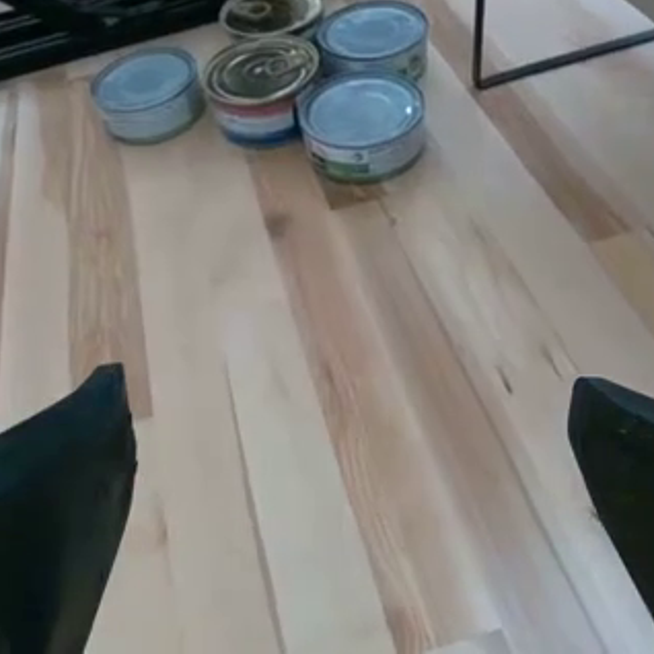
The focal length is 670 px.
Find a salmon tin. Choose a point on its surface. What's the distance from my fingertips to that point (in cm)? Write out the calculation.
Where the fingertips would meet: at (364, 404), depth ≈ 10.9 cm
Salmon tin: at (260, 70), depth ≈ 48.7 cm
Ahead = object depth - fingertip depth = 48.7 - 10.9 = 37.8 cm
Right of the fingertips ≈ -4.0 cm
Down from the fingertips ≈ -17.9 cm
Distance = √(ahead² + right² + down²) = √(37.8² + (-4.0)² + (-17.9)²) = 42.0 cm
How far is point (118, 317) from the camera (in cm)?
41.0
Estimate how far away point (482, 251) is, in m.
0.399
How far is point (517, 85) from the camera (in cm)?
49.7
